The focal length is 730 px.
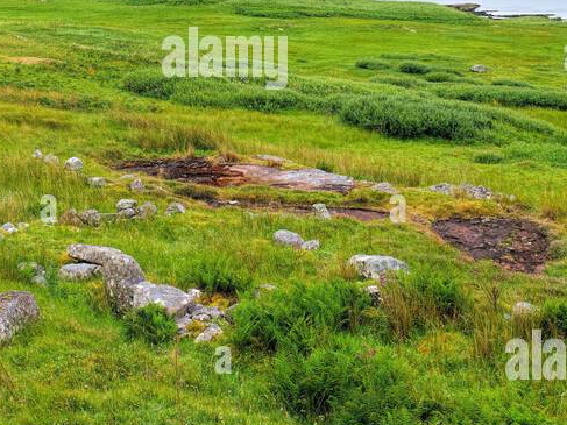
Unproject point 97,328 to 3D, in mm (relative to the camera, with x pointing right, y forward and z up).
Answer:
(-2840, 11222, -1736)

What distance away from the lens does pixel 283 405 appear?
9611 millimetres

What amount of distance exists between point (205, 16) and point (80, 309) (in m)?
67.7

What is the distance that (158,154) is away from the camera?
78.6ft

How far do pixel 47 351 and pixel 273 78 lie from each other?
3014 cm

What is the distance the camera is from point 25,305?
11015mm

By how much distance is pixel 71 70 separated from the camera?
123 ft

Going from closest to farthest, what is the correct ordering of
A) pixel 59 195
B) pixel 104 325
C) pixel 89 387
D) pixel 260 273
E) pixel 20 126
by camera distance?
pixel 89 387 → pixel 104 325 → pixel 260 273 → pixel 59 195 → pixel 20 126

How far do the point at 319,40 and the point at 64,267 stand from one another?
174 ft

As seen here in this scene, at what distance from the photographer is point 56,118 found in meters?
26.3

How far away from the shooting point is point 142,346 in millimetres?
10875

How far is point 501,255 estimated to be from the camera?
1640 centimetres

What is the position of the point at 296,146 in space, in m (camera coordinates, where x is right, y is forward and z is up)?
(0.41, 26.48, 2.43)

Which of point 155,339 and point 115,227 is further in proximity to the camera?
point 115,227

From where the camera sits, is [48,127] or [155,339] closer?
[155,339]

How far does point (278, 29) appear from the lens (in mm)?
69255

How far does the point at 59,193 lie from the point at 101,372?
27.7 feet

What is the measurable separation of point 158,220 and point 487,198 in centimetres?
917

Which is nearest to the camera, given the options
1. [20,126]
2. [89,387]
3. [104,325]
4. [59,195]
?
[89,387]

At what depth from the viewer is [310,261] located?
574 inches

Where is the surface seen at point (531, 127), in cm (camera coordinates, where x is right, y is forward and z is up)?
(1047, 3197, 371)

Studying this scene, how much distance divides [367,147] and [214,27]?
1723 inches

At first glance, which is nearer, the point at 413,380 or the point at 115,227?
the point at 413,380
